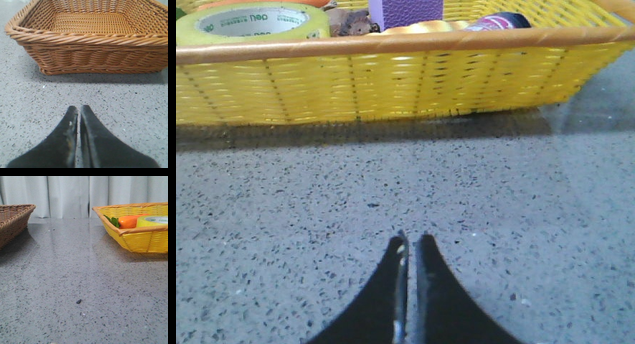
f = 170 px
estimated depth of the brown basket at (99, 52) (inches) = 7.7
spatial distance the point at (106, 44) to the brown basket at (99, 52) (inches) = 0.7
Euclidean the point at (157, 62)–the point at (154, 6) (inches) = 6.5
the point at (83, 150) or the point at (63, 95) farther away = point at (63, 95)
